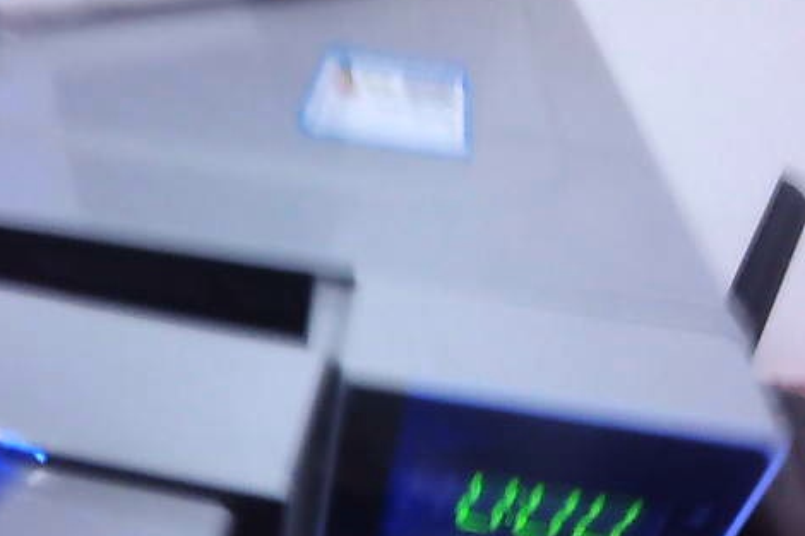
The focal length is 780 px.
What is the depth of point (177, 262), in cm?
15.8
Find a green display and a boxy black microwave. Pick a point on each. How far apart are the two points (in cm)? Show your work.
Green display: pixel (538, 512), depth ≈ 14.7 cm
Boxy black microwave: pixel (276, 345), depth ≈ 13.8 cm
Gap in the image plane ≈ 5.8 cm
Depth gap = 14.7 − 13.8 = 0.9 cm
Total distance = √(gap in the image plane² + depth gap²) = √(5.8² + 0.9²) = 5.9 cm
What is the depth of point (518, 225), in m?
0.176
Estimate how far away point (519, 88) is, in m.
0.247
